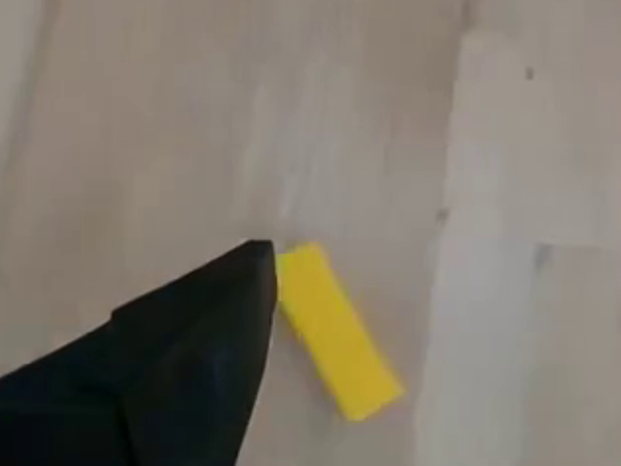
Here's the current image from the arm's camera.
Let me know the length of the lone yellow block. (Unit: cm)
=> 7.7cm, roughly.
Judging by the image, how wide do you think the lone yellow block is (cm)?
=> It's about 2.6cm across.
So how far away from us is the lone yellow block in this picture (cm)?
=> Roughly 26.4cm.
